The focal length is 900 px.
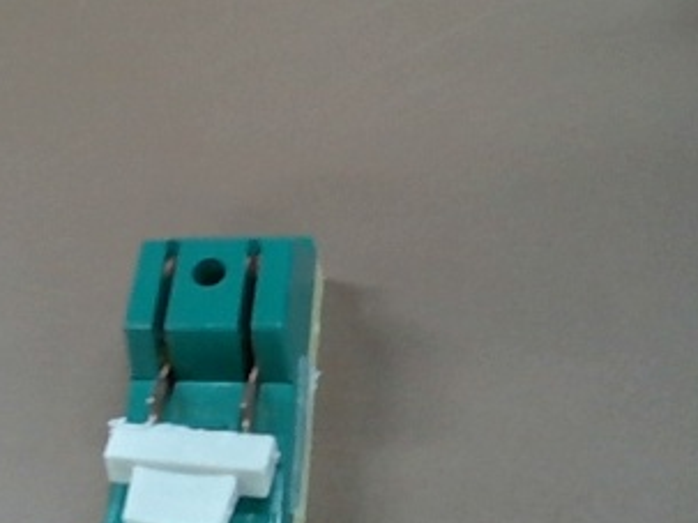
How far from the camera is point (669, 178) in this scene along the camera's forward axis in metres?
0.292

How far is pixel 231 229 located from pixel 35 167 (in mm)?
84

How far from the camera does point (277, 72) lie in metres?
0.336

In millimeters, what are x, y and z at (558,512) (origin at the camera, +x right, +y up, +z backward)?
(52, -64, -231)

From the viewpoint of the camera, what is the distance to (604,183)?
29.3cm

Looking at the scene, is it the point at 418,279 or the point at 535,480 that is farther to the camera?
the point at 418,279

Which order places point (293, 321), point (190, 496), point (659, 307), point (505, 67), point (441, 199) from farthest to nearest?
point (505, 67)
point (441, 199)
point (659, 307)
point (293, 321)
point (190, 496)

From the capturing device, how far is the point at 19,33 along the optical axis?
1.196 ft

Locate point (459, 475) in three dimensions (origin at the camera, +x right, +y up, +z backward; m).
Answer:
(0.029, -0.056, -0.238)

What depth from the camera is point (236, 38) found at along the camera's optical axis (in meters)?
0.349

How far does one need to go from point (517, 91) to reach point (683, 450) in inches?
5.38

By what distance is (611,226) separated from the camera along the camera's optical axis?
0.283 m

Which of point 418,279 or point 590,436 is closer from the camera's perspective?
point 590,436

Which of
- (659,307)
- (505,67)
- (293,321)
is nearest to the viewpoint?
(293,321)

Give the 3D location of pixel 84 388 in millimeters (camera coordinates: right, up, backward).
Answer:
(-80, -38, -262)

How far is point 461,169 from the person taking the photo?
0.301 metres

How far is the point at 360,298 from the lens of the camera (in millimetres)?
274

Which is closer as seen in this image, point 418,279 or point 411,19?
point 418,279

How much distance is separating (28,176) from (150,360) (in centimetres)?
13.0

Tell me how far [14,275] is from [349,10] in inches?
6.44

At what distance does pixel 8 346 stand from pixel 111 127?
0.096 metres

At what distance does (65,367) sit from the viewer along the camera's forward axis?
0.875 ft

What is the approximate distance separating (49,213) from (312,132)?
0.317 ft
